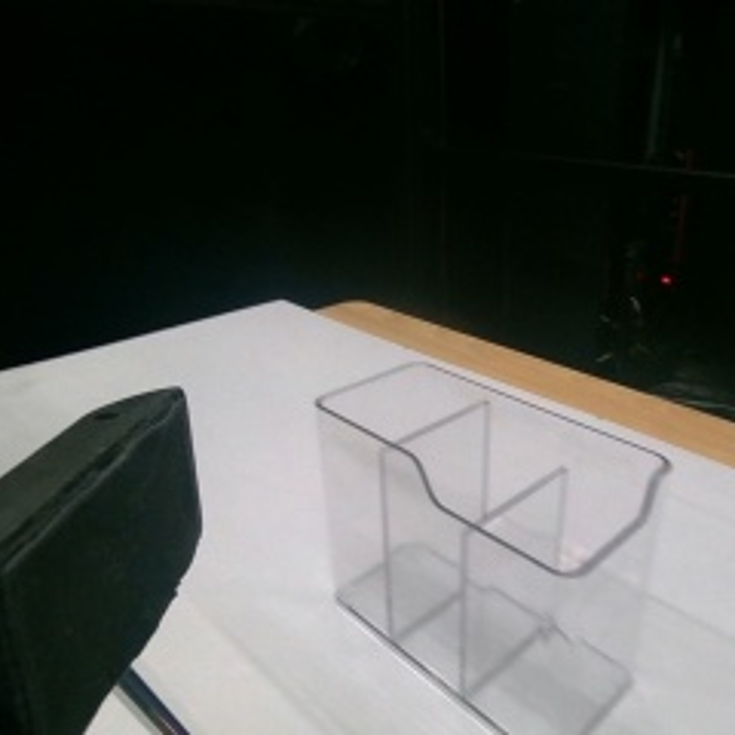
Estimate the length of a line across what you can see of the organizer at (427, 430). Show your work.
True size ≈ 11.8 cm
Edges: (450, 690), (501, 394)
Size in the image = sqrt((501 - 450)^2 + (690 - 394)^2) = 300 px
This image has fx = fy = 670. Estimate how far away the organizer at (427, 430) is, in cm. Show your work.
Depth = focal length * true size / size in the image = 670 * 11.8 / 300 = 26.4 cm
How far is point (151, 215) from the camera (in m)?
1.24
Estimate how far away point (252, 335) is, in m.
0.63
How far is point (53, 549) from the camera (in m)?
0.06
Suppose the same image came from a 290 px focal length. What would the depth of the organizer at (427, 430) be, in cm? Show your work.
Depth = focal length * true size / size in the image = 290 * 11.8 / 300 = 11.4 cm
